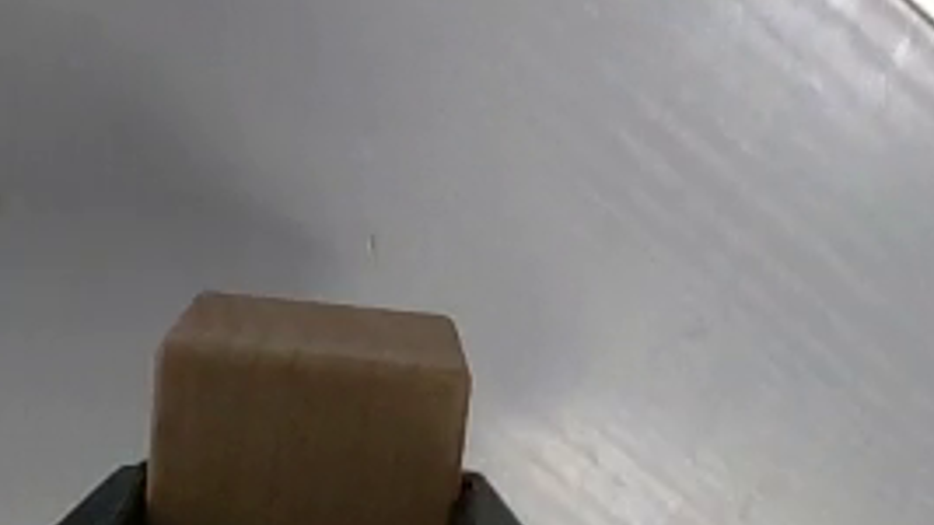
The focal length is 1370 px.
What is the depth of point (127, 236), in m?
0.205
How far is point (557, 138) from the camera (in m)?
0.198
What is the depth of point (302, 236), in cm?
20.4
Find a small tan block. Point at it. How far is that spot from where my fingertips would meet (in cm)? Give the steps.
Where the fingertips would meet: pixel (300, 504), depth ≈ 14.9 cm
Small tan block: pixel (309, 421), depth ≈ 13.6 cm
Ahead = object depth - fingertip depth = 13.6 - 14.9 = -1.3 cm
Right of the fingertips ≈ 0.1 cm
Down from the fingertips ≈ -1.0 cm
Straight-line distance = sqrt(ahead^2 + right^2 + down^2) = sqrt((-1.3)^2 + 0.1^2 + (-1.0)^2) = 1.6 cm
